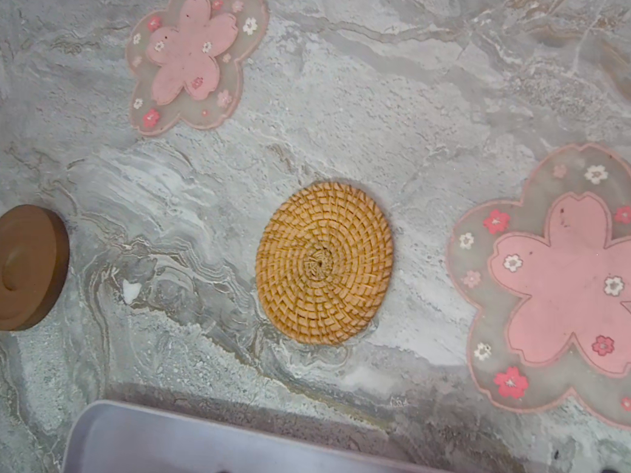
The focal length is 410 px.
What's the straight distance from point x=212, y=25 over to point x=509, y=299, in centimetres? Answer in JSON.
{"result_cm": 33.9}

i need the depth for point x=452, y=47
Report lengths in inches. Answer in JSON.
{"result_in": 11.1}

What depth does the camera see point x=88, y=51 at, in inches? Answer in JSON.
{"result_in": 19.2}

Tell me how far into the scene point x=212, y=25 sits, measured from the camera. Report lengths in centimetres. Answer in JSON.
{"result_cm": 40.3}

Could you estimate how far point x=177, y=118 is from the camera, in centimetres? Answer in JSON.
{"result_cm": 39.9}

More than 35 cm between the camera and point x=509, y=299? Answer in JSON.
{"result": false}

